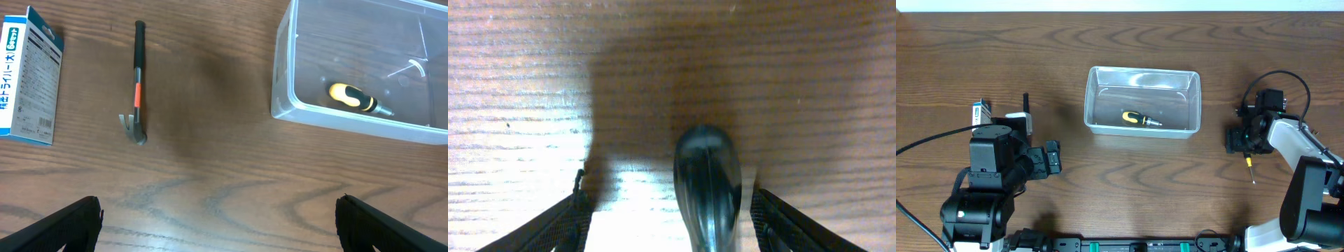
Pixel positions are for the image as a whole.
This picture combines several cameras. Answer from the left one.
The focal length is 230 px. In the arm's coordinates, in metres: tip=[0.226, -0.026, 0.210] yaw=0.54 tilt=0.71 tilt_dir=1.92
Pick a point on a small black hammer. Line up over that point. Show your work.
Small black hammer: at (137, 83)
Going straight down, the gripper lands at: (198, 189)
Error right in the image ≈ -0.089 m
Error up in the image ≈ 0.138 m
Image right, in the arm's axes = (cos(yaw), sin(yaw)) = (cos(0.54), sin(0.54)) = (0.858, 0.514)
Image up, in the arm's axes = (-sin(yaw), cos(yaw)) = (-0.514, 0.858)
Move = error right · image right + error up · image up = -0.089 · (0.858, 0.514) + 0.138 · (-0.514, 0.858) = (-0.147, 0.073) m
Target = tip + move = (0.226, -0.026) + (-0.147, 0.073) = (0.079, 0.047) m
Length of the move = √((-0.147)² + 0.073²) = 0.164 m
Lined up to begin with (within 0.02 m)? 0.164 ≥ 0.02, so no
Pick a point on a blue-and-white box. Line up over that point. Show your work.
Blue-and-white box: at (28, 74)
Going straight down, the gripper lands at: (198, 189)
Error right in the image ≈ -0.194 m
Error up in the image ≈ 0.123 m
Image right, in the arm's axes = (cos(yaw), sin(yaw)) = (cos(0.54), sin(0.54)) = (0.858, 0.514)
Image up, in the arm's axes = (-sin(yaw), cos(yaw)) = (-0.514, 0.858)
Move = error right · image right + error up · image up = -0.194 · (0.858, 0.514) + 0.123 · (-0.514, 0.858) = (-0.230, 0.006) m
Target = tip + move = (0.226, -0.026) + (-0.230, 0.006) = (-0.004, -0.020) m
Length of the move = √((-0.230)² + 0.006²) = 0.230 m
Lined up to begin with (within 0.02 m)? 0.230 ≥ 0.02, so no
